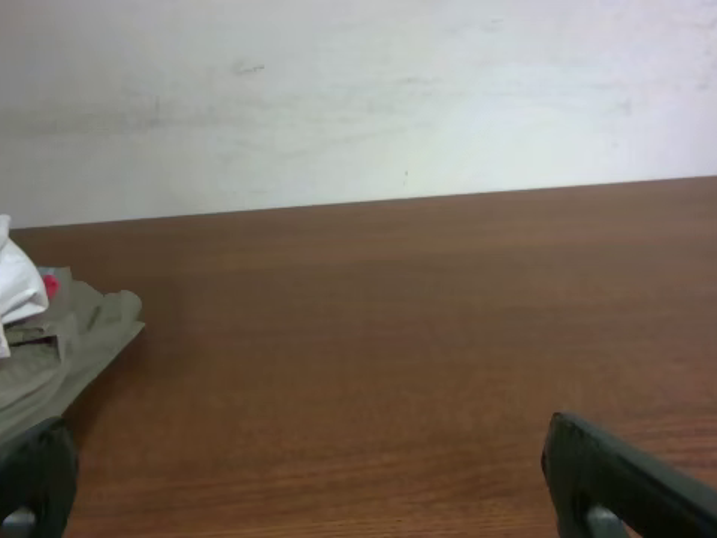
Input: Find the real distance, not the image one, between point x=157, y=423 and point x=338, y=181.
Output: 38.5 centimeters
Input: What's the camera's distance to point x=338, y=181?
Output: 61.4 centimeters
Input: camera distance: point x=157, y=423 less than point x=698, y=47? Write 1 for yes and 0 for no.
Output: 1
Input: hey which is further back, point x=705, y=357 or point x=115, y=120
Output: Point x=115, y=120
Input: For this image, determine the depth of point x=336, y=286.
Output: 45.8 centimeters
Input: Looking at this photo, what's the depth of point x=30, y=168?
Output: 55.1 centimeters
Input: what is distance between point x=336, y=286 and point x=705, y=357
Output: 28.8 centimeters
